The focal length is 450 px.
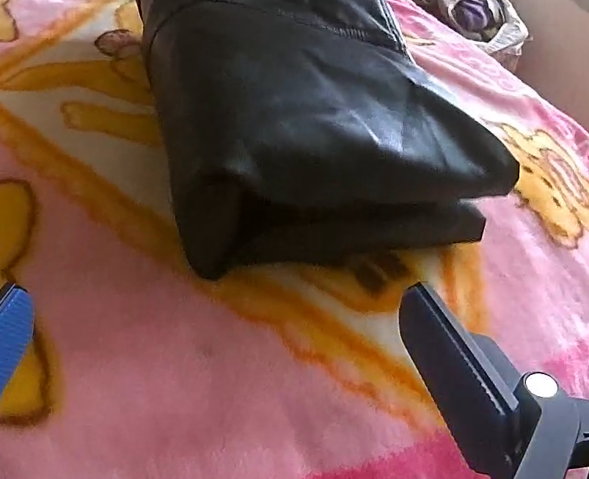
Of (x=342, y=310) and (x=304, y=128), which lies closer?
(x=304, y=128)

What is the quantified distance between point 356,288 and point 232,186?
10.3cm

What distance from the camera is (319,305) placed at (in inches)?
9.31

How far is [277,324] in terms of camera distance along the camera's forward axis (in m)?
0.221

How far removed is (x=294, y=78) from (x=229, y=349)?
137mm

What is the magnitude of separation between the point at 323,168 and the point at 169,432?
13.1 centimetres

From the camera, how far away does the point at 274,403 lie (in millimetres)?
192

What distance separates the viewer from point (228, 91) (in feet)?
0.664

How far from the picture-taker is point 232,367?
19.7cm

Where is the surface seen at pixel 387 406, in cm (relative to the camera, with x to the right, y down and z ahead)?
(4.7, 8.2, 20.8)

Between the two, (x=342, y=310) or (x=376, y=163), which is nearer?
(x=376, y=163)

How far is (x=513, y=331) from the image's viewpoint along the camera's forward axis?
0.886 feet

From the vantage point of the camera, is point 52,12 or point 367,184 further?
point 52,12

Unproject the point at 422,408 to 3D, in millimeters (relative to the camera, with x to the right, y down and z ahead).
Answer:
(67, 87, 213)

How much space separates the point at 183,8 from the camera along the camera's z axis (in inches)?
10.12

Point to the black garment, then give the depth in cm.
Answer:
(310, 109), 20.9 cm

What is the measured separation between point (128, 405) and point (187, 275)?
78 millimetres

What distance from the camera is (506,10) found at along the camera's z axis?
149.6 cm
